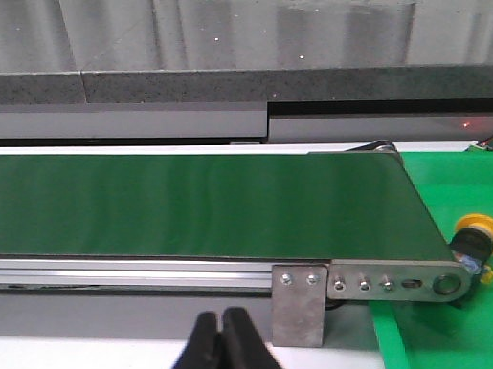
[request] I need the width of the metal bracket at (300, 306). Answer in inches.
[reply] approximately 1.3 in
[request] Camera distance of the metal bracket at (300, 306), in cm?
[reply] approximately 30.2 cm
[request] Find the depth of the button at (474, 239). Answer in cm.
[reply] approximately 36.0 cm
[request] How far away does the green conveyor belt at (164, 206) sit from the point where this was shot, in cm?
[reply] approximately 35.0 cm
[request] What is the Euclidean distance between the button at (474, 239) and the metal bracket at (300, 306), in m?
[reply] approximately 0.158 m
